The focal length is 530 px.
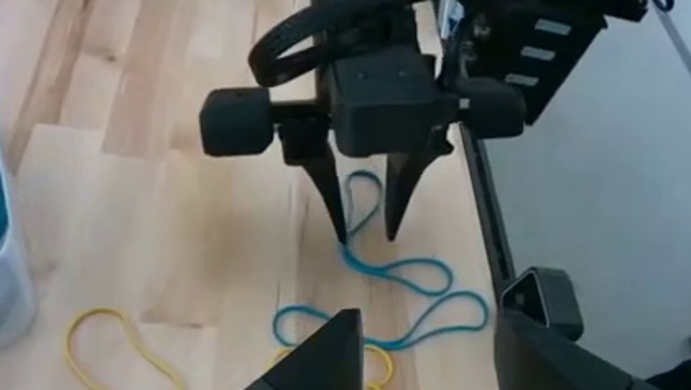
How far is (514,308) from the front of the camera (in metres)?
0.333

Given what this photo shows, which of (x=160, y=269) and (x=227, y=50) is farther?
(x=227, y=50)

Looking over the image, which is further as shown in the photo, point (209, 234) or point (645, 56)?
point (645, 56)

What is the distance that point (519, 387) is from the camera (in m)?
0.087

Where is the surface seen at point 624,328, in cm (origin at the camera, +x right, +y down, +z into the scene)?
(74.9, 35.6, 135.3)

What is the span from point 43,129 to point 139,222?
0.099 m

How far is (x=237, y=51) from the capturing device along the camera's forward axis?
46.2cm

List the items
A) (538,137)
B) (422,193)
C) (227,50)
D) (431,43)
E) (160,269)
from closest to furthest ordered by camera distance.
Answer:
(160,269), (422,193), (227,50), (431,43), (538,137)

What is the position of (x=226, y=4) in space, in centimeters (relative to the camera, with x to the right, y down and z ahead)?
(-10.5, -16.9, 49.8)

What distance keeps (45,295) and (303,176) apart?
0.179 meters

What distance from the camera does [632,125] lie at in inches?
74.64

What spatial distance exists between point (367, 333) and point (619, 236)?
147.0 cm

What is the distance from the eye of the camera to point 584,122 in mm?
1835

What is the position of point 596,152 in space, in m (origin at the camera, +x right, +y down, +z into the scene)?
(0.847, -0.145, 1.757)

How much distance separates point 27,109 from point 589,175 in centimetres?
164.5

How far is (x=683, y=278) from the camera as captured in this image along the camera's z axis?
4.933 feet

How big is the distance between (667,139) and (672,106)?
21.9 centimetres

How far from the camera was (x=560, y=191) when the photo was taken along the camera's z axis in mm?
1606

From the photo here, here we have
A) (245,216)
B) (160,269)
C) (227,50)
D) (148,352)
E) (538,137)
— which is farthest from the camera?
(538,137)

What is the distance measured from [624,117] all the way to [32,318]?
2037 millimetres

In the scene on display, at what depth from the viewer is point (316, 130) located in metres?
0.310

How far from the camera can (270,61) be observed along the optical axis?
0.296m

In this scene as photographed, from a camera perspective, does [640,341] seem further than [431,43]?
Yes
